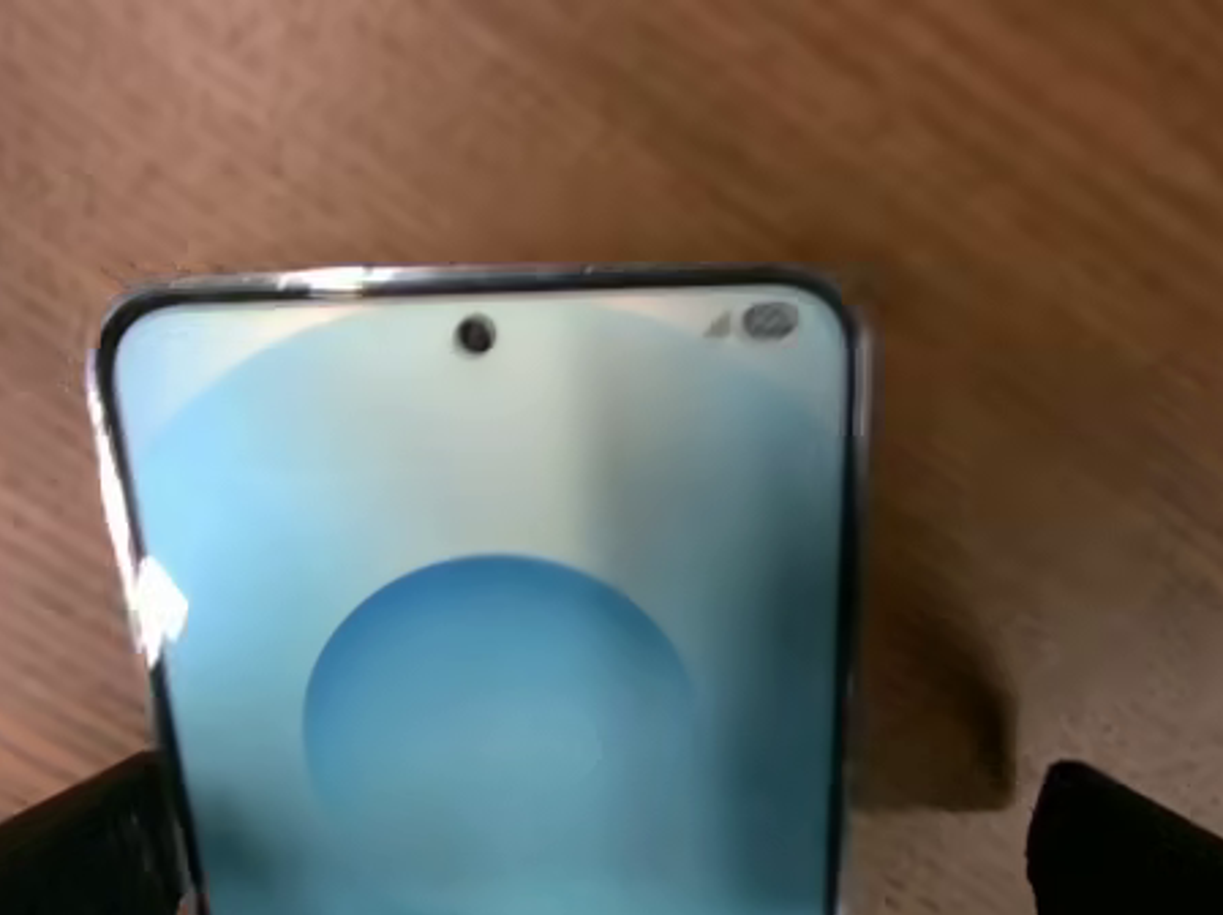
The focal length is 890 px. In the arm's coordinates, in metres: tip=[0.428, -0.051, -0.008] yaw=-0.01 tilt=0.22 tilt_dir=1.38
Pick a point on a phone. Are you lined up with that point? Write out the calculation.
Phone: pixel (480, 480)
Where the gripper would land: (616, 805)
Gap right in the image ~ -0.013 m
Gap up in the image ~ 0.036 m
Image right, in the arm's axes = (cos(yaw), sin(yaw)) = (cos(-0.01), sin(-0.01)) = (1.000, -0.010)
Image up, in the arm's axes = (-sin(yaw), cos(yaw)) = (0.010, 1.000)
Move = gap right * image right + gap up * image up = -0.013 * (1.000, -0.010) + 0.036 * (0.010, 1.000) = (-0.013, 0.036) m
New position = tip + move = (0.428, -0.051) + (-0.013, 0.036) = (0.415, -0.015) m
Length of the move = sqrt((-0.013)**2 + 0.036**2) = 0.038 m
Lined up (within 0.02 m)? 0.038 >= 0.02, so no
